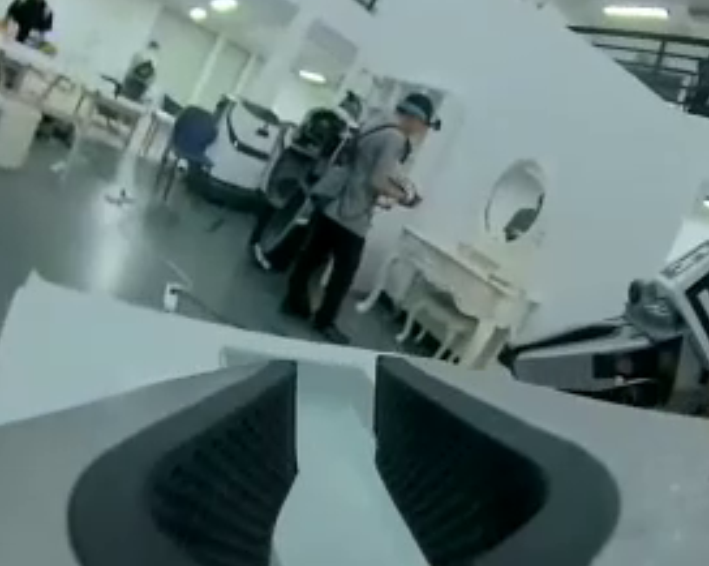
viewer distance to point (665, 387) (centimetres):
25
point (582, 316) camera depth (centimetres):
247
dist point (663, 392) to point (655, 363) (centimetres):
2
